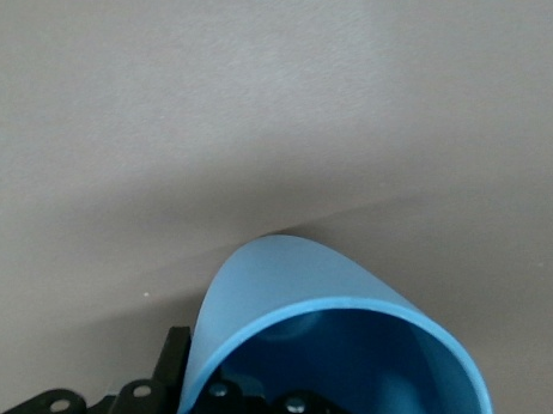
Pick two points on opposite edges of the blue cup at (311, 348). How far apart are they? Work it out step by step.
Real size ≈ 7.0 cm
Edges: (192, 348), (463, 348)
Apparent size = 463 − 192 = 271 px
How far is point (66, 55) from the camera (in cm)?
21.6
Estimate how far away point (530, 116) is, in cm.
20.6
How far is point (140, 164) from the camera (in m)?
0.219
